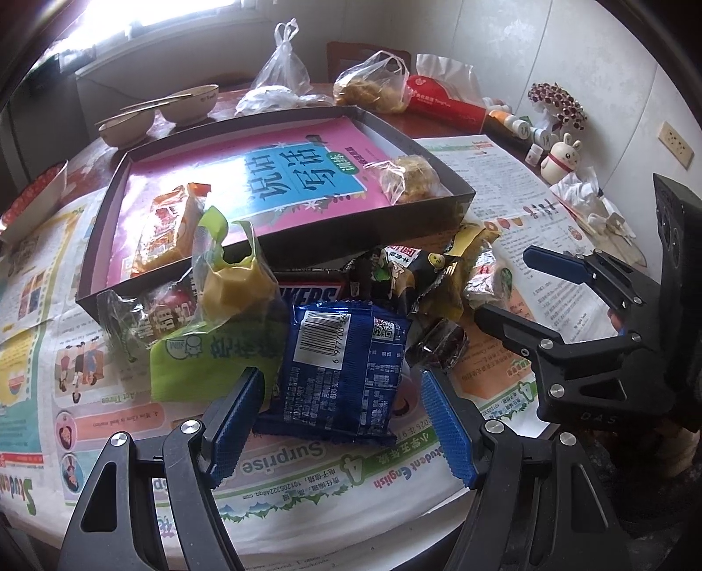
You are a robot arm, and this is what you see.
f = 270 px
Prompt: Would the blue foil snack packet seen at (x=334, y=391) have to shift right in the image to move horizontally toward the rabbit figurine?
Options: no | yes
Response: yes

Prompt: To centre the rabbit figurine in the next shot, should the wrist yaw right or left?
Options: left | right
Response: right

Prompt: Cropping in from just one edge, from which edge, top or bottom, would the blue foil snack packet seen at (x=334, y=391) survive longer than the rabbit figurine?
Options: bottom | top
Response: top

